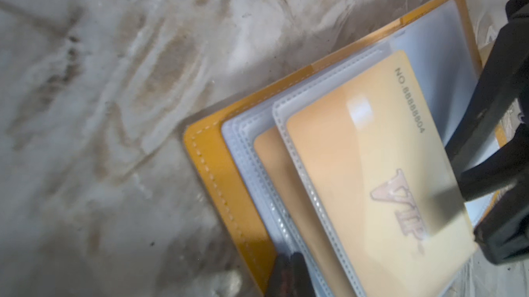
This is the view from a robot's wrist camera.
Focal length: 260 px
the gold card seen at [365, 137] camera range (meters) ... 0.091
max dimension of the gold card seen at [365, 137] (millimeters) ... 85
